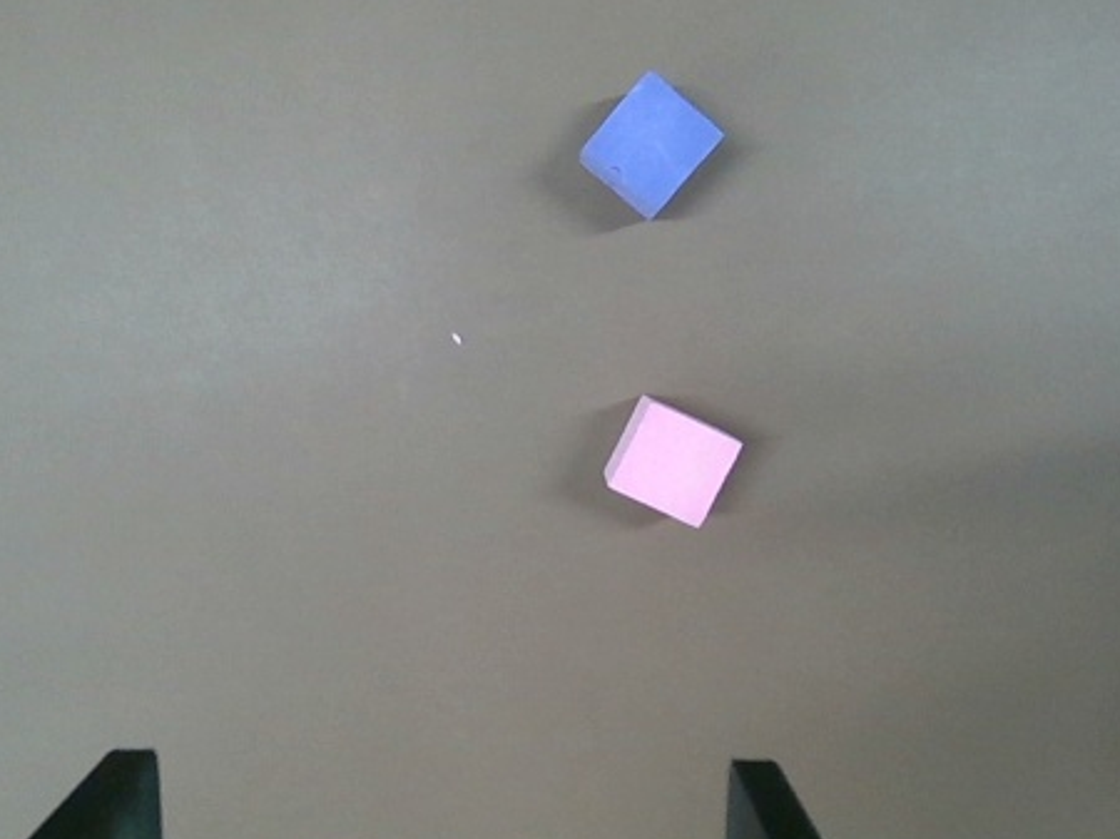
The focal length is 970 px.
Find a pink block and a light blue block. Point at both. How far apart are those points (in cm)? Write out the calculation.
Pink block: at (673, 459), depth ≈ 59.3 cm
Light blue block: at (655, 140), depth ≈ 56.7 cm
Offset in the image plane ≈ 18.8 cm
Depth offset = 59.3 - 56.7 = 2.6 cm
Total distance = √(offset in the image plane² + depth offset²) = √(18.8² + 2.6²) = 19.0 cm
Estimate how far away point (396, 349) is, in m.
0.65
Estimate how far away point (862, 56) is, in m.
0.61
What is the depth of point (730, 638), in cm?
67.0
